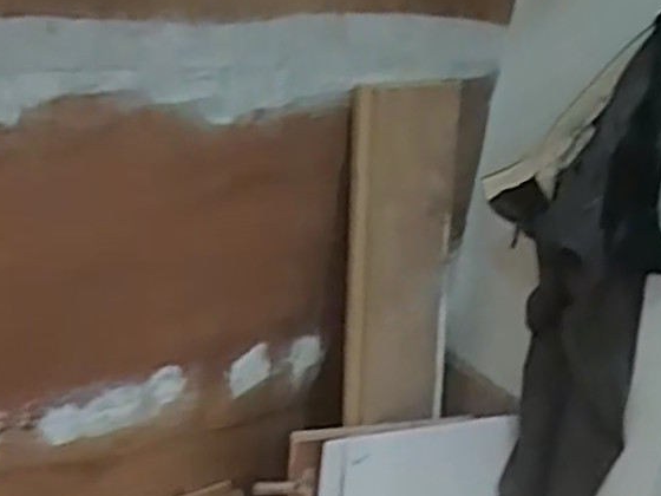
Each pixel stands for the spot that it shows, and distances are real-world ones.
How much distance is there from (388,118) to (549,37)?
29.3 centimetres

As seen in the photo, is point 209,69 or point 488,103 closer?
point 209,69

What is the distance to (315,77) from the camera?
1.38 m

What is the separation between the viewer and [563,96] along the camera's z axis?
1539 millimetres

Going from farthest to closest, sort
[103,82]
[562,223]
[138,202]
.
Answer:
1. [562,223]
2. [138,202]
3. [103,82]

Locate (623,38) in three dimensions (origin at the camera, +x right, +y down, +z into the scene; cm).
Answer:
(46.0, -32.9, 143.1)

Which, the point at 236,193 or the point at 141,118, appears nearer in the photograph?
the point at 141,118

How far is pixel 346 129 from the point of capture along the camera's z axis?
1506 millimetres

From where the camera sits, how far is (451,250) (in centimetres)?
174.8

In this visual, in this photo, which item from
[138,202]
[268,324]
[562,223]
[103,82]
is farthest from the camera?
[268,324]

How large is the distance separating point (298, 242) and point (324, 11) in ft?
1.43

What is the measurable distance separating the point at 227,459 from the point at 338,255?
46.9 cm

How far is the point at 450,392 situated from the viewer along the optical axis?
6.173ft

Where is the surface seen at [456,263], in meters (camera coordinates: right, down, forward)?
(0.236, 0.030, 1.697)

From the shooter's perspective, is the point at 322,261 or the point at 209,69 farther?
the point at 322,261

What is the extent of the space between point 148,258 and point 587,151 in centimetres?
72.2

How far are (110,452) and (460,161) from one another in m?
0.83

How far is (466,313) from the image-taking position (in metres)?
1.77

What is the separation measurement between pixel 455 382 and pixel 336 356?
0.858 ft

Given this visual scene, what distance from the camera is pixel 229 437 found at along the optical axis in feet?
5.79

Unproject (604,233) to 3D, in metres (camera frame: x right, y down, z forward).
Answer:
(0.451, -0.024, 1.494)

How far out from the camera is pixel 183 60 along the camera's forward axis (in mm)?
1194

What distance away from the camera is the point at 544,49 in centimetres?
150.6
